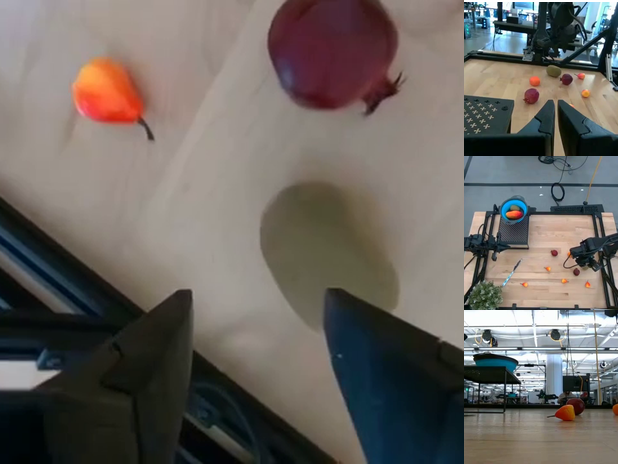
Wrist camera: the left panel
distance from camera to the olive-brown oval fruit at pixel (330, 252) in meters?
The olive-brown oval fruit at pixel (330, 252) lies at roughly 0.21 m from the camera.

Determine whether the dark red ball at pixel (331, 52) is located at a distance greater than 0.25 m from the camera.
no

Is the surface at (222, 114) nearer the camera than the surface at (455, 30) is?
no

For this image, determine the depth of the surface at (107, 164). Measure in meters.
Looking through the camera, the surface at (107, 164) is about 0.24 m away.

